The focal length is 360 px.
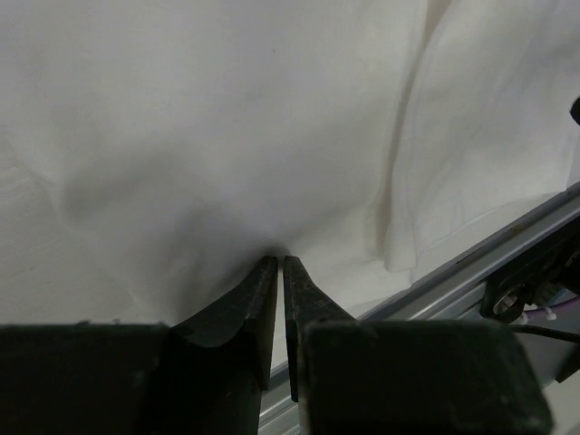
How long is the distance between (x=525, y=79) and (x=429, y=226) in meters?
0.084

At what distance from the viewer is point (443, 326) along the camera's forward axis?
0.034m

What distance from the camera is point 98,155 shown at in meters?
0.095

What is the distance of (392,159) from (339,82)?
4.8 centimetres

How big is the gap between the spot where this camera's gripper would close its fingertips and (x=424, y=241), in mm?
95

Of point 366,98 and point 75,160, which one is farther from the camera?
point 366,98

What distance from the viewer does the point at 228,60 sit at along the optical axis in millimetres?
99

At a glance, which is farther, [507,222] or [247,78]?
[507,222]

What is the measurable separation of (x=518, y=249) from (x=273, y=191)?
0.236 meters

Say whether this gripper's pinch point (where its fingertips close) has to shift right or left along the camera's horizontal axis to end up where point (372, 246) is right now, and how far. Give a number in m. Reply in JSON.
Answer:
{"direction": "right", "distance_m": 0.047}

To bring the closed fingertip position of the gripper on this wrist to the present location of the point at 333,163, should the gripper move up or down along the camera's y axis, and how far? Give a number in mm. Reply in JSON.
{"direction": "up", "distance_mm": 39}

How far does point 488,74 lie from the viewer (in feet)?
0.499

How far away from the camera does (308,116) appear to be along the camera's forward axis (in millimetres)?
121

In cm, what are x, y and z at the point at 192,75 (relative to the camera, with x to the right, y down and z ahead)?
(-2.7, -4.0, 9.6)

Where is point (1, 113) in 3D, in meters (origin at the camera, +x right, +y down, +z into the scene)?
(-0.068, -0.025, 0.082)

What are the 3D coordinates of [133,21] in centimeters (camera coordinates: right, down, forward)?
(-3.8, -4.8, 8.4)

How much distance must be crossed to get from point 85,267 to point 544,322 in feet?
1.510

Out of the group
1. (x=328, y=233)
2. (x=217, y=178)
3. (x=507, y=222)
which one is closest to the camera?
(x=217, y=178)

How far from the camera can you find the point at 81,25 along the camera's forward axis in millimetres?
81

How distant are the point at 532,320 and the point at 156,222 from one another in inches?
16.08

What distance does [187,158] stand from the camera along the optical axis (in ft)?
0.353

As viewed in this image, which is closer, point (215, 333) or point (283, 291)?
point (215, 333)

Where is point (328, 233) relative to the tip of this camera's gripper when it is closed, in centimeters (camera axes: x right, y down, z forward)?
(2.2, -1.1, 1.0)

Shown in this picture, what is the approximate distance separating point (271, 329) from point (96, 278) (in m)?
0.061

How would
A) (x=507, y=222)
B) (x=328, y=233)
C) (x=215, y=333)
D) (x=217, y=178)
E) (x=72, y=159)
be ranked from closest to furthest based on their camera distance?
(x=215, y=333) → (x=72, y=159) → (x=217, y=178) → (x=328, y=233) → (x=507, y=222)

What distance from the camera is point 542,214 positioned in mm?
285

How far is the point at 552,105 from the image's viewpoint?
0.188m
